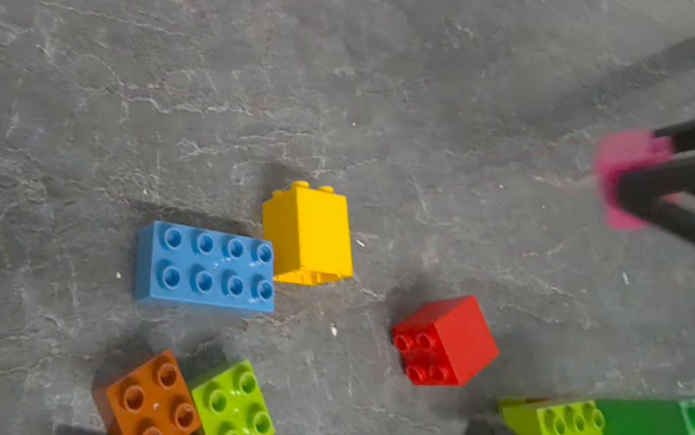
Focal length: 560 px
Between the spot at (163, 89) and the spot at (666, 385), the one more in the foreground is the spot at (163, 89).
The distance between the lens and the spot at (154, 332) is 24.8 centimetres.
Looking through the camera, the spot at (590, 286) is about 49.6 centimetres away.
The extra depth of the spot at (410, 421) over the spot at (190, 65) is 4.9 centimetres.
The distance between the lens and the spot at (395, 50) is 41.4 centimetres.
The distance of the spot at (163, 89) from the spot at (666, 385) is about 44.6 centimetres.
